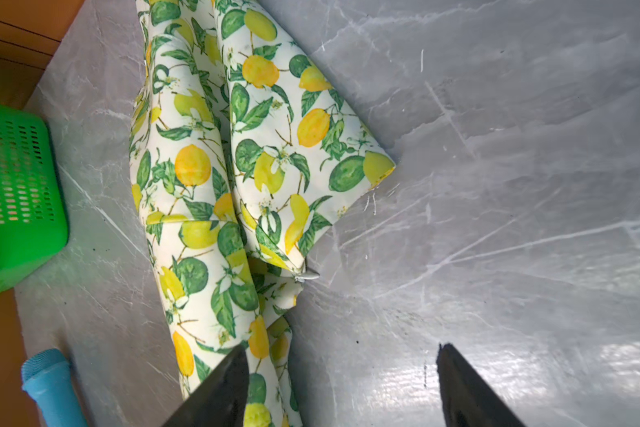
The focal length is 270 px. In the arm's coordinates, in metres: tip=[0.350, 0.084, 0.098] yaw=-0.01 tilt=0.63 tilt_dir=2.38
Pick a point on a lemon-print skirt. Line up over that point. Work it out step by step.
Lemon-print skirt: at (255, 156)
Where the gripper would land: (410, 285)
Error right in the picture ≈ -0.089 m
Error up in the picture ≈ 0.074 m
Picture right, in the arm's axes = (cos(yaw), sin(yaw)) = (cos(-0.01), sin(-0.01)) = (1.000, -0.010)
Picture up, in the arm's axes = (-sin(yaw), cos(yaw)) = (0.010, 1.000)
Move = error right × picture right + error up × picture up = -0.089 × (1.000, -0.010) + 0.074 × (0.010, 1.000) = (-0.088, 0.075) m
Goal = tip + move = (0.350, 0.084) + (-0.088, 0.075) = (0.262, 0.159) m
Length of the move = √((-0.088)² + 0.075²) = 0.116 m
Lined up to begin with (within 0.02 m)? 0.116 ≥ 0.02, so no
